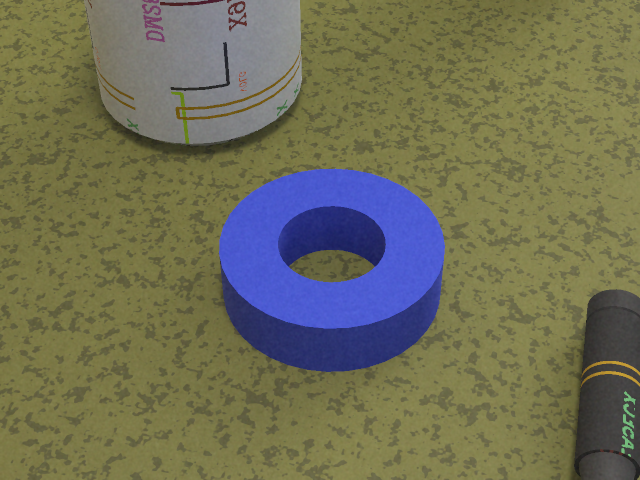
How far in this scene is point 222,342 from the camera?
330mm

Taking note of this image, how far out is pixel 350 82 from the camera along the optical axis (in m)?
0.419

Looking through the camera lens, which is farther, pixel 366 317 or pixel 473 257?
pixel 473 257

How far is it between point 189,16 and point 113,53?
0.116 ft

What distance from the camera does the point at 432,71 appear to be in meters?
0.424

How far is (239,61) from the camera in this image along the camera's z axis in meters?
0.366

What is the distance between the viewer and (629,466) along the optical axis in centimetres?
28.3

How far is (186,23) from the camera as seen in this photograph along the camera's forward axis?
1.152 feet

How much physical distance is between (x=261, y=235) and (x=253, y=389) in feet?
0.154

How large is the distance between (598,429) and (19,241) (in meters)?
0.190

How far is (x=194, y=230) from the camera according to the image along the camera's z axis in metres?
0.364

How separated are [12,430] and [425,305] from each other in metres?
0.121

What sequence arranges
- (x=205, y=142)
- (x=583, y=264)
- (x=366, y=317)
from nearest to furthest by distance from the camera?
(x=366, y=317) → (x=583, y=264) → (x=205, y=142)

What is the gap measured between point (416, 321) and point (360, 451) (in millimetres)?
42

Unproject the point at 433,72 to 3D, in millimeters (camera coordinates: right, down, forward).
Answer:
(43, -63, 424)

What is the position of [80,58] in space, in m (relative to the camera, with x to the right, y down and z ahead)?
(-0.092, -0.070, 0.432)

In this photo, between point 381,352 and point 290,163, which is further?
point 290,163

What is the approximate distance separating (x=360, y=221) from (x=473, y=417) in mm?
71

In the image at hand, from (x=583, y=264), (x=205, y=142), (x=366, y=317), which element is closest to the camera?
(x=366, y=317)

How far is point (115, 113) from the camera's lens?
0.392 metres

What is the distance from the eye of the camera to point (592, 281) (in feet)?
1.136

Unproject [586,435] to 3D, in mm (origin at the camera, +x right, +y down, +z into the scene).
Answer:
(69, 50, 289)
